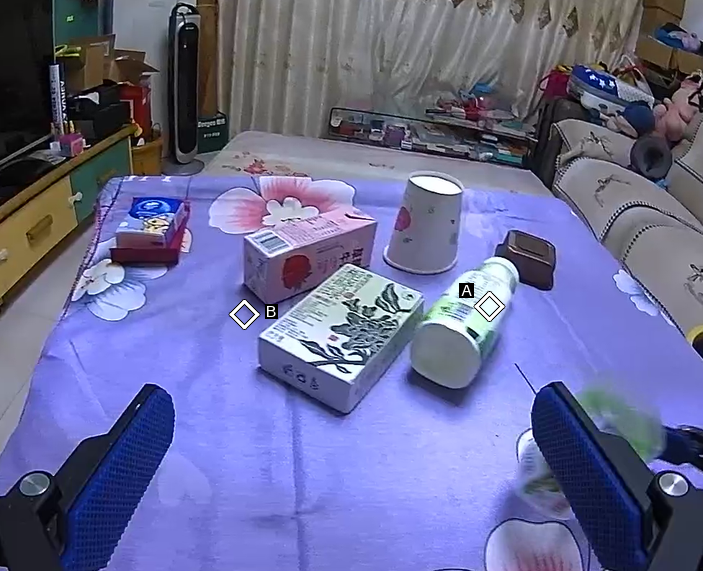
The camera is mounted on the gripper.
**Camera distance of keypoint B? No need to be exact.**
35 cm.

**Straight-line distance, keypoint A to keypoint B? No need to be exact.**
19 cm.

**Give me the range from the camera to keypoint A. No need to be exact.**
31 cm.

